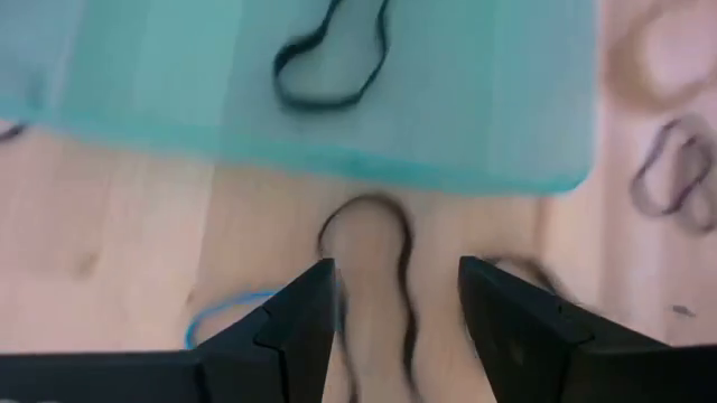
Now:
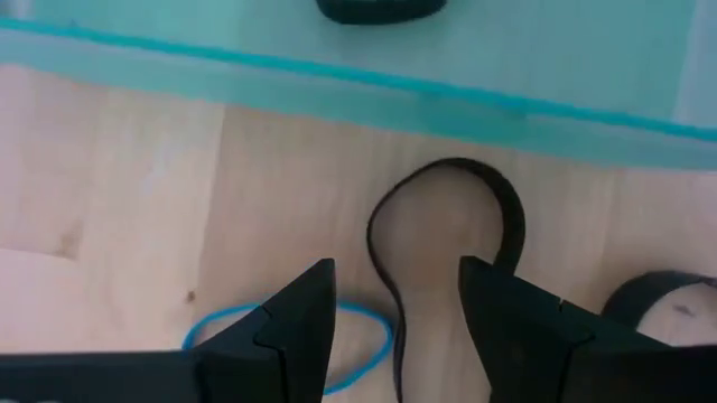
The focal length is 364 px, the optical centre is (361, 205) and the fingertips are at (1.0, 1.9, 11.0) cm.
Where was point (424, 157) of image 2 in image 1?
[350, 192]
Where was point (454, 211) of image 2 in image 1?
[371, 228]
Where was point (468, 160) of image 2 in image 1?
[379, 194]
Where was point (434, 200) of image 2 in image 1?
[359, 221]
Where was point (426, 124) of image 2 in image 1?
[350, 173]
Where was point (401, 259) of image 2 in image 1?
[340, 261]
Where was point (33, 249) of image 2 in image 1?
[53, 270]
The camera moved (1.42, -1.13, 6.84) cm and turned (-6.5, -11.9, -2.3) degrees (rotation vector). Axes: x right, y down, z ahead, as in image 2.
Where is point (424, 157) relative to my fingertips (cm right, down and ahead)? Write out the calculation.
In image 1: (350, 192)
Lens distortion: small
Corrected for the turn = (350, 192) rotated by (6.5, 11.9, 2.3) degrees = (428, 151)
Disparity in y = 151 − 157 = -6 px, too small to triangulate
Depth by eye ≈ 12.9 cm
Right of the camera = (x − centre x) × depth ÷ focal length = (424 − 361) × 12.9 ÷ 364 = 2.2 cm
Down from the camera = (y − centre y) × depth ÷ focal length = (157 − 205) × 12.9 ÷ 364 = -1.7 cm
Offset = (right, down, depth) − fingertips = (2.2, -1.7, 12.9) − (1.0, 1.9, 11.0) = (1.2, -3.6, 1.9) cm
If I closed now, would that point be between the fingertips? no
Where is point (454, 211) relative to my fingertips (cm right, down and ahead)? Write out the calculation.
In image 1: (371, 228)
Lens distortion: small
Corrected for the turn = (371, 228) rotated by (6.5, 11.9, 2.3) degrees = (448, 189)
Disparity in y = 189 − 211 = -22 px
Pixels from centre = 189 − 205 = -16 px
Depth = (focal length × move down − pixels from centre × move ahead) ÷ disparity = (364 × (-1.13) − (-16) × 6.84) ÷ (-22) = (-411.32 − (-109.44)) ÷ (-22) = -301.88 ÷ (-22) = 13.7 cm
Right of the camera = (x − centre x) × depth ÷ focal length = (454 − 361) × 13.7 ÷ 364 = 3.5 cm
Down from the camera = (y − centre y) × depth ÷ focal length = (211 − 205) × 13.7 ÷ 364 = 0.2 cm
Offset = (right, down, depth) − fingertips = (3.5, 0.2, 13.7) − (1.0, 1.9, 11.0) = (2.5, -1.7, 2.7) cm
If I closed now, would that point be between the fingertips? no
